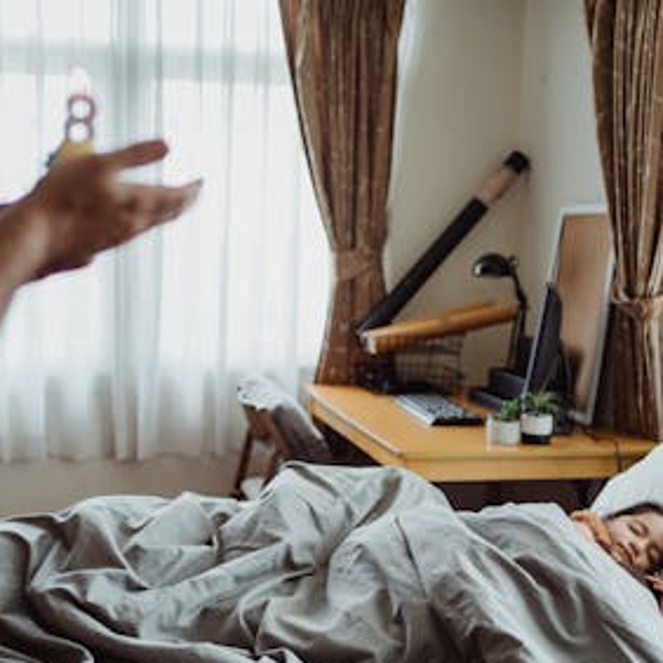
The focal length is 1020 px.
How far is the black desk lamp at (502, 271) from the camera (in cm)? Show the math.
Endpoints: (481, 255), (524, 368)
Actual size ~ 37.6 cm
Size in pixels = sqrt((524 - 481)**2 + (368 - 255)**2) = 121 px
Depth = focal length * actual size / size in pixels = 1020 * 37.6 / 121 = 317.0 cm
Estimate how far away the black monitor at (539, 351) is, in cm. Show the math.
Endpoints: (557, 291), (475, 402)
Actual size ~ 39.1 cm
Size in pixels = sqrt((557 - 475)**2 + (402 - 291)**2) = 138 px
Depth = focal length * actual size / size in pixels = 1020 * 39.1 / 138 = 289.0 cm
